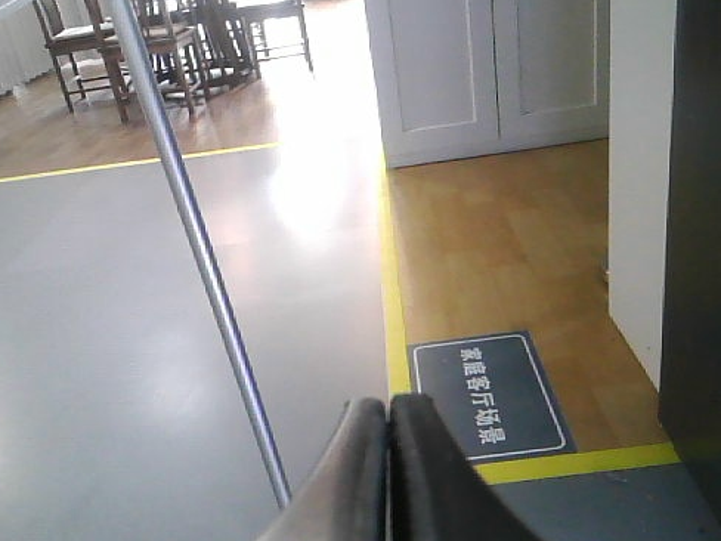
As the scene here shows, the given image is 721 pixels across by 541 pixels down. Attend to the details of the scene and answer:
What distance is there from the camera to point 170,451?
1600mm

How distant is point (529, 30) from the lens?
2710 mm

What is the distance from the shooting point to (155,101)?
79.4 cm

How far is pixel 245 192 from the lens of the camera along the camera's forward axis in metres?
2.990

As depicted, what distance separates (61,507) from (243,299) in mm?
814

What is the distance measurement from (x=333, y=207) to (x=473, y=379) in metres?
1.197

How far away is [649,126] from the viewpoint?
1363 mm

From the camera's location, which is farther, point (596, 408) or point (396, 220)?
point (396, 220)

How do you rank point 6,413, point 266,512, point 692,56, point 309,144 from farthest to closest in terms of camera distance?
point 309,144
point 6,413
point 266,512
point 692,56

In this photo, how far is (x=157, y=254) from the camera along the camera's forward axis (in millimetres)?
2561

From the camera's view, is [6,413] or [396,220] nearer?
[6,413]

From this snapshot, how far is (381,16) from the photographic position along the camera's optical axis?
2.711 metres

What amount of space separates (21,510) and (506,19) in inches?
87.15

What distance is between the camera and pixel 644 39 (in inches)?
52.24

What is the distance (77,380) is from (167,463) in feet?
1.612

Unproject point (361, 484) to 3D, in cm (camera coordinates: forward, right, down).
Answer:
(8.8, 0.0, 2.6)

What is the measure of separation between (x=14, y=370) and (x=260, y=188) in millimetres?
1266

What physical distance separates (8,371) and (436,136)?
175.3cm

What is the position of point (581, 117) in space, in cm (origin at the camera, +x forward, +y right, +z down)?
(286.4, 87.6, -60.8)

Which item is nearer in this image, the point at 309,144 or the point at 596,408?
the point at 596,408

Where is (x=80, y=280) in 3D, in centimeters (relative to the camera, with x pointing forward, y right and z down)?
(247.6, -93.3, 3.1)

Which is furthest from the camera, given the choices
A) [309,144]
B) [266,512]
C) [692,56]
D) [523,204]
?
[309,144]

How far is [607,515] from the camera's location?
1.261 meters
